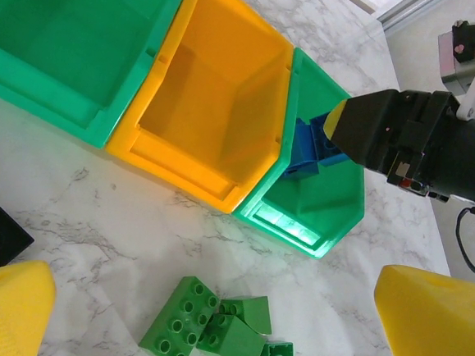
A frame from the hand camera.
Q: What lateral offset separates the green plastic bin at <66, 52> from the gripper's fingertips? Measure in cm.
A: 12.6 left
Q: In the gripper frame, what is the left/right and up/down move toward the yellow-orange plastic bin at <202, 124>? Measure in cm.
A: 1.5 left, then 4.0 down
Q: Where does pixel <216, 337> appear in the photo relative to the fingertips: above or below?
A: below
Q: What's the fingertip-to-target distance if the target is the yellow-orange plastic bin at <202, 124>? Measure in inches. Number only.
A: 9.8
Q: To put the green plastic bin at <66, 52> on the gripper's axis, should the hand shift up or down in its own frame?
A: up
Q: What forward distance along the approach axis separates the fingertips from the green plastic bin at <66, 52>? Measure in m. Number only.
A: 0.213
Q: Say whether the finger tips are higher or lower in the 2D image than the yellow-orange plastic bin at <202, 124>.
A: lower
